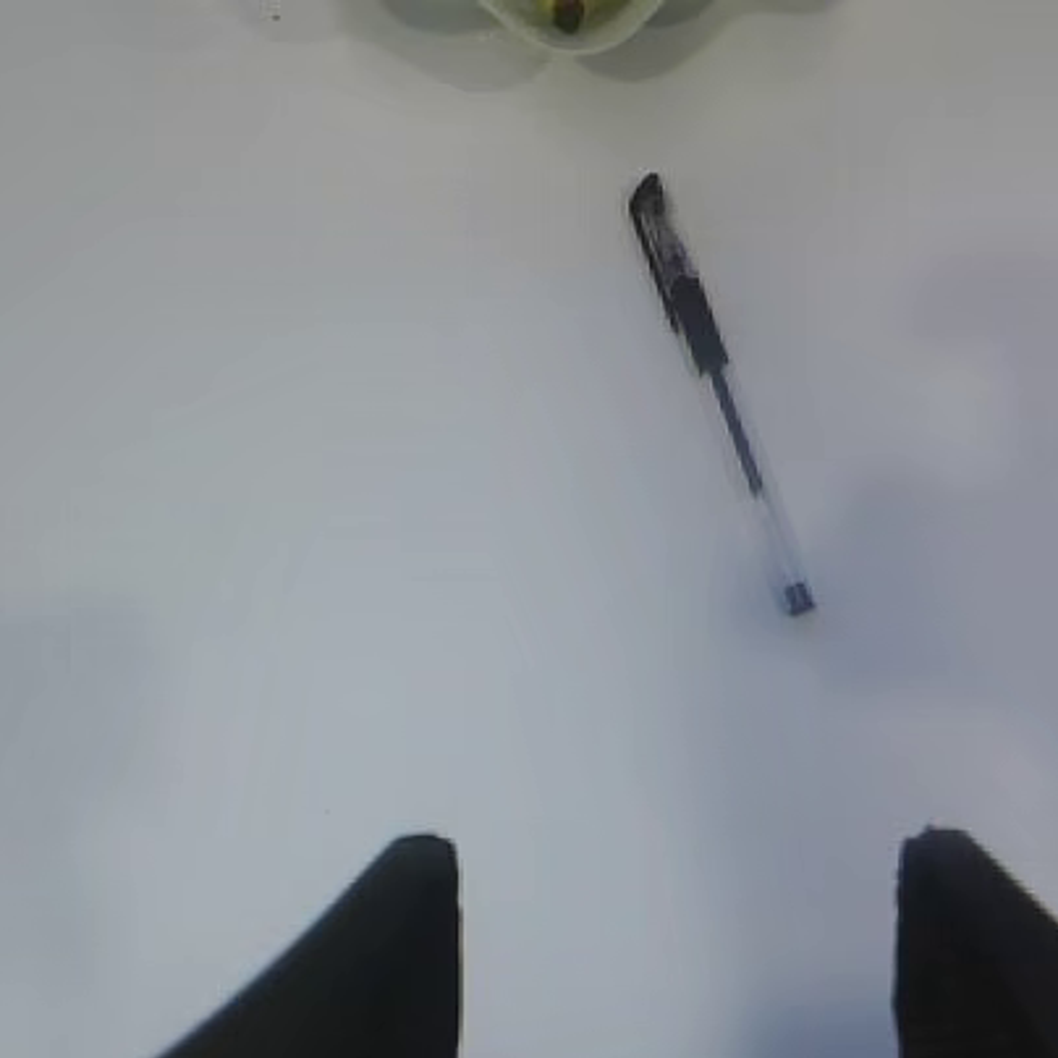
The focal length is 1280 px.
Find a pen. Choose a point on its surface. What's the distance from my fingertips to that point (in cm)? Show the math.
Where the fingertips would meet: at (684, 924), depth ≈ 12.0 cm
Pen: at (666, 255), depth ≈ 41.5 cm
Forward = object depth - fingertip depth = 41.5 - 12.0 = 29.5 cm
Right of the fingertips ≈ 0.0 cm
Down from the fingertips ≈ -13.8 cm
Straight-line distance = sqrt(forward^2 + right^2 + down^2) = sqrt(29.5^2 + 0.0^2 + (-13.8)^2) = 32.6 cm
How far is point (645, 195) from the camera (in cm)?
41.9
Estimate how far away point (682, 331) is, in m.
0.413
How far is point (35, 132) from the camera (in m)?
0.412
